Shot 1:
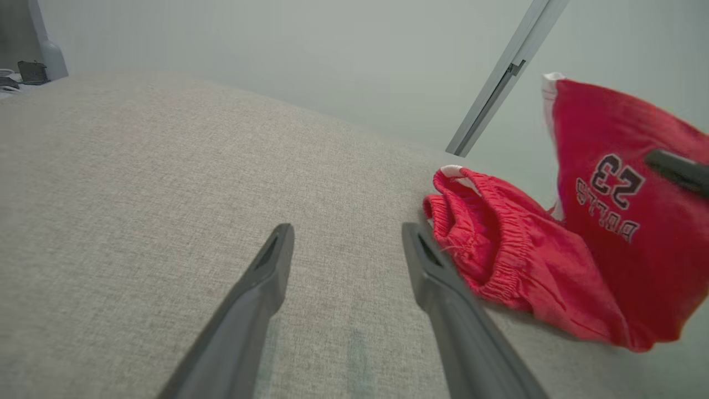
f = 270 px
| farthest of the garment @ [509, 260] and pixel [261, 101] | pixel [261, 101] |
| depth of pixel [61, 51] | 56.2 cm |
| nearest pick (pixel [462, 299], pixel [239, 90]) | pixel [462, 299] |
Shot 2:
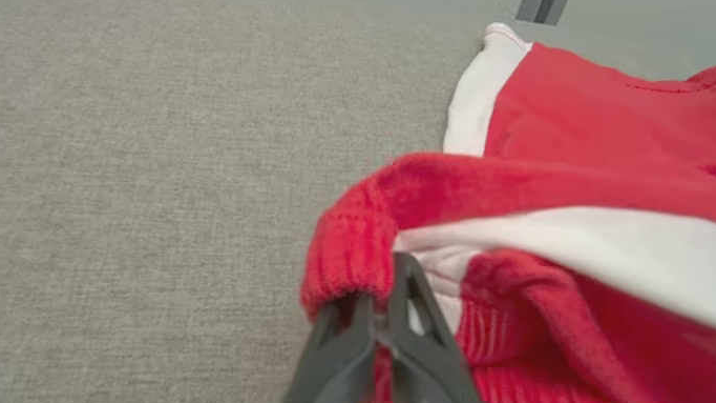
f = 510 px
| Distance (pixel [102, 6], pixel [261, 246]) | 19.9 cm |
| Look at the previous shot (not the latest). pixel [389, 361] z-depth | 14.8 cm |
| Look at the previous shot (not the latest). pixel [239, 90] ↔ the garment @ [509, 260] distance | 37.0 cm |
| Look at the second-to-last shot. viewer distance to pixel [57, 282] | 12.6 cm |
